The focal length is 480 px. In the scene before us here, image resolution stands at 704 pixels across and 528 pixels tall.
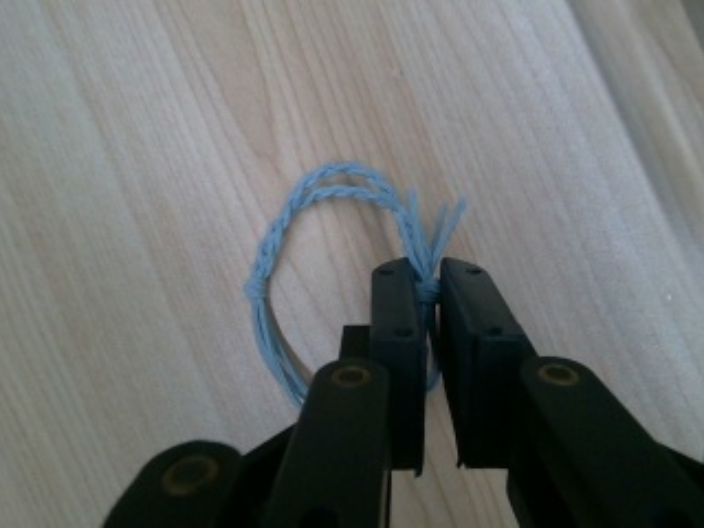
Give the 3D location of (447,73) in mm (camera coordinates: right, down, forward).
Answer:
(24, -47, 118)

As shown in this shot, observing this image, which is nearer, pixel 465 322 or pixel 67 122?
pixel 465 322

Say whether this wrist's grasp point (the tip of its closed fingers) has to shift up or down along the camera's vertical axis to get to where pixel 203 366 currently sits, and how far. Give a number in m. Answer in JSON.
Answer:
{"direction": "down", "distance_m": 0.018}

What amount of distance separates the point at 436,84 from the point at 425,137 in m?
0.013

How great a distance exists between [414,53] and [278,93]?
3.6cm

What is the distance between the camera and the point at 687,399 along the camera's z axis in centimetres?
11.6

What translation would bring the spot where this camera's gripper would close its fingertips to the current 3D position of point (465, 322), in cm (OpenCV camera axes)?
(0.2, 0.1, -3.5)

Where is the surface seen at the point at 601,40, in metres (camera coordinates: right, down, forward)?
(0.062, -0.056, 0.115)

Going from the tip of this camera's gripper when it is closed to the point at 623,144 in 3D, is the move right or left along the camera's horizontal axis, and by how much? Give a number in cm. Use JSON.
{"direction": "right", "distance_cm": 5.2}

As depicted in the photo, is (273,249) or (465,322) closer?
(465,322)

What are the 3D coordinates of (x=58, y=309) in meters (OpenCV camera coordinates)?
(-0.075, 0.012, 0.126)

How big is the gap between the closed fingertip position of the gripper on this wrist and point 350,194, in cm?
3.2

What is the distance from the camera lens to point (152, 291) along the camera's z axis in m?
0.125

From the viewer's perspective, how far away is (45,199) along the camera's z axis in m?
0.126

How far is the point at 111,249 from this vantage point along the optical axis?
4.92 inches

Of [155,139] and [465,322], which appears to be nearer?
[465,322]

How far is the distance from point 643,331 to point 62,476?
0.153 meters

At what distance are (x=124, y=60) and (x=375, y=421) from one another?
0.113m

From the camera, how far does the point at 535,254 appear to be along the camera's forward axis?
11.7 centimetres

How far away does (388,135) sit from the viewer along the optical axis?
11.9 centimetres

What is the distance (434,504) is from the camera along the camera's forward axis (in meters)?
0.121

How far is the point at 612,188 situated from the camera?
4.54 inches

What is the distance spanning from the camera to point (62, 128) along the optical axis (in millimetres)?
125

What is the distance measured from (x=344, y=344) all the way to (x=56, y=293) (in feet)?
0.278

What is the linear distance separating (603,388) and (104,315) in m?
0.116
